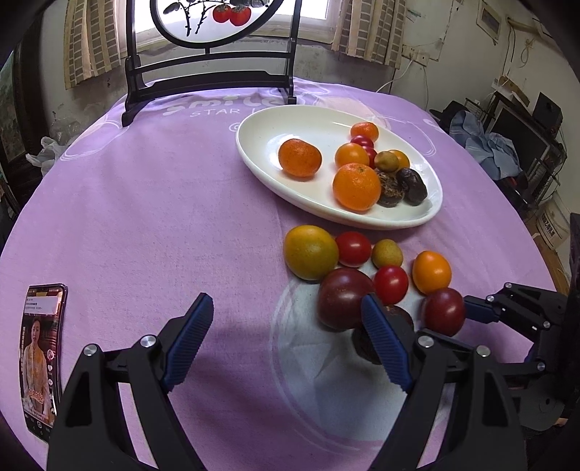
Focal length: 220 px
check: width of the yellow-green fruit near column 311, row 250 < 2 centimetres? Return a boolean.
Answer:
false
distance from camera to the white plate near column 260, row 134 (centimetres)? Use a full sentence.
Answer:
The distance between the lens and the white plate near column 260, row 134 is 25.7 centimetres.
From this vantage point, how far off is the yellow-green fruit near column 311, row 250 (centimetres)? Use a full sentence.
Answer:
In camera coordinates, the yellow-green fruit near column 311, row 250 has a depth of 14.6 centimetres.
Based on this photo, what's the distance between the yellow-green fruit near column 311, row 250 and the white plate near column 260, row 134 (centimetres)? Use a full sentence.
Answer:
The vector from the yellow-green fruit near column 311, row 250 to the white plate near column 260, row 134 has a length of 18.3 centimetres.
